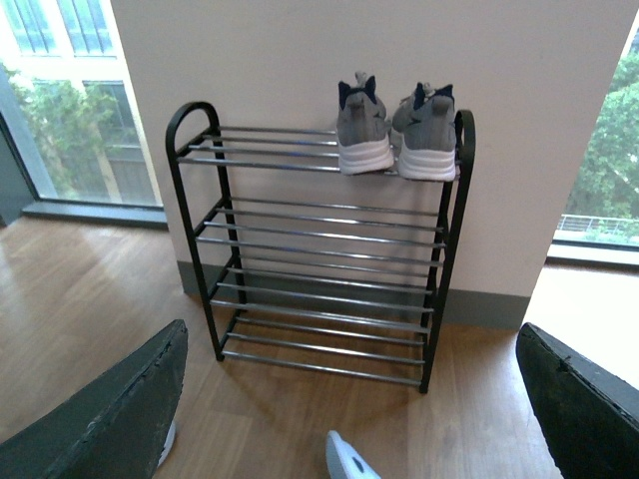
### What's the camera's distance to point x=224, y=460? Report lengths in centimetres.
72.8 centimetres.

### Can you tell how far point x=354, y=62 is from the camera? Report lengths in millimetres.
632 millimetres.

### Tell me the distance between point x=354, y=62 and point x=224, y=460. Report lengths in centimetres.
73.4 centimetres.

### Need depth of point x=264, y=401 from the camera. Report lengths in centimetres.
83.1 centimetres.

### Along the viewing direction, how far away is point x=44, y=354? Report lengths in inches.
40.3 inches.

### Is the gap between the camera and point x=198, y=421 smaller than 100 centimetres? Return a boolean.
True

